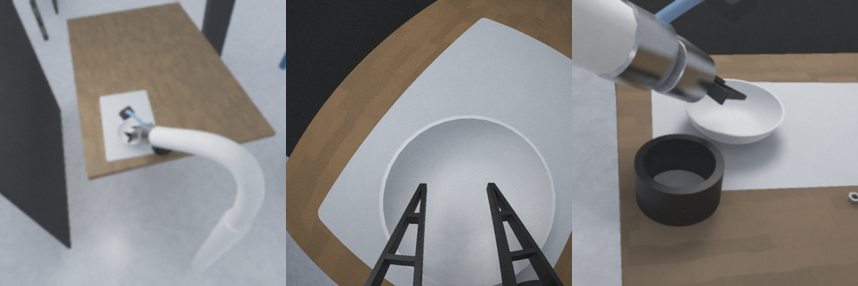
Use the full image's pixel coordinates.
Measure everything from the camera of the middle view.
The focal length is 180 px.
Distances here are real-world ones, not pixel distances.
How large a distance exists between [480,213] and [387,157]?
0.338ft

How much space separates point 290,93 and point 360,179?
425mm

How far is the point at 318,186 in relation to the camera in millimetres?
168

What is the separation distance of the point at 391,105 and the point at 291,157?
154 millimetres

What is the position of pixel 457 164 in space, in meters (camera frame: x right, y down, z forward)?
(0.026, 0.020, 0.159)

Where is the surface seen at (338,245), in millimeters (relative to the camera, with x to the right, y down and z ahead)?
(-95, 104, 143)

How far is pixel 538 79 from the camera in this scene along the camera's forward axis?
0.631 feet

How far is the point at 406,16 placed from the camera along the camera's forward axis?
0.627 m

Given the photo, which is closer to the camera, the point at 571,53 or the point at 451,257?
the point at 451,257

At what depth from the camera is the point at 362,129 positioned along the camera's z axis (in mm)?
187

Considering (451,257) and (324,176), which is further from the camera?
(324,176)

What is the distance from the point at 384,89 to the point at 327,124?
0.084 metres

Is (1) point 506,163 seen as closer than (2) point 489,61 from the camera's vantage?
Yes

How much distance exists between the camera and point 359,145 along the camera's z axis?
0.593 feet

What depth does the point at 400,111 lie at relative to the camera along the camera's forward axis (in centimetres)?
19.0

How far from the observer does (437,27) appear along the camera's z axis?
0.812ft

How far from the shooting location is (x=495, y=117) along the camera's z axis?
0.581ft
